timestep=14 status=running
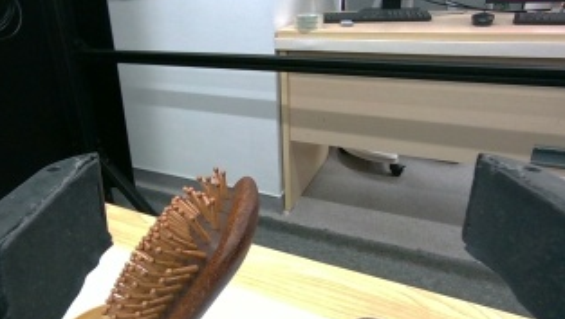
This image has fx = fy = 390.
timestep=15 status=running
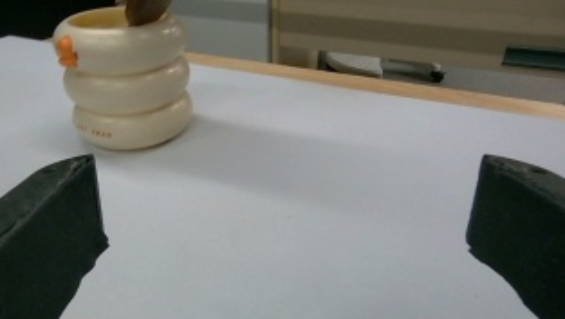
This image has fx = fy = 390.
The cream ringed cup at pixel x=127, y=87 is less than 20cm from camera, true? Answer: no
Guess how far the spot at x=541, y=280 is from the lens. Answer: 8cm
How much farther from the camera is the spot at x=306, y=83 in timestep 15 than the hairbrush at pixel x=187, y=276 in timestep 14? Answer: 27cm
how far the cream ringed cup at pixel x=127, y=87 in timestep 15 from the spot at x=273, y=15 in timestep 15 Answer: 130cm
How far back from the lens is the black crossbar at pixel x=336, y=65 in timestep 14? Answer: 101cm
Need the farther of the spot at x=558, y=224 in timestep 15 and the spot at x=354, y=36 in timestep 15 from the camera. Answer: the spot at x=354, y=36 in timestep 15
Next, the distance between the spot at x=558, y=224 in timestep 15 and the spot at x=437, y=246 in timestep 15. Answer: 17cm
